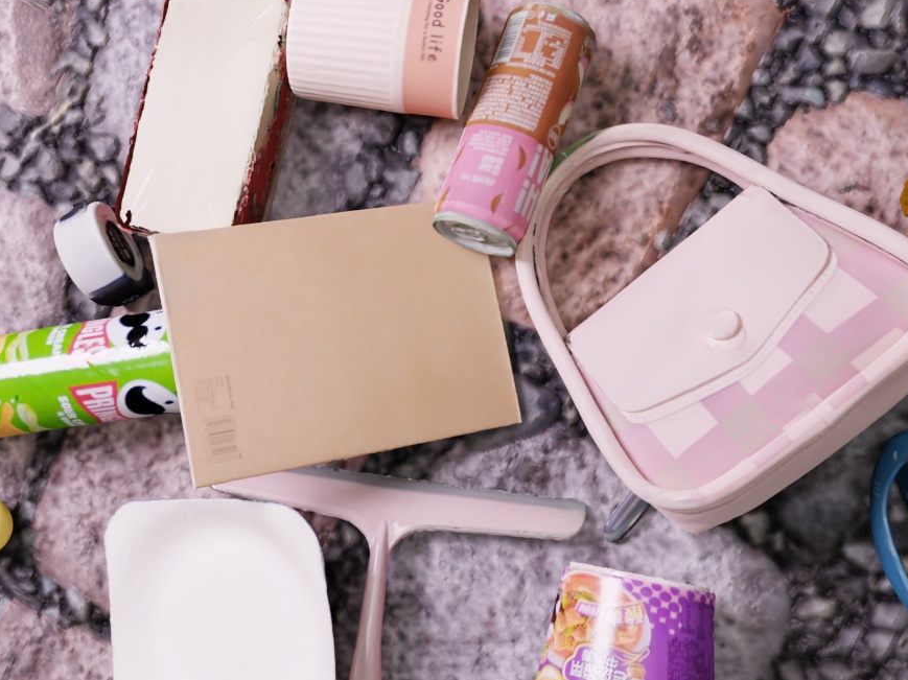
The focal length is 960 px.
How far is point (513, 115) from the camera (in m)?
0.56
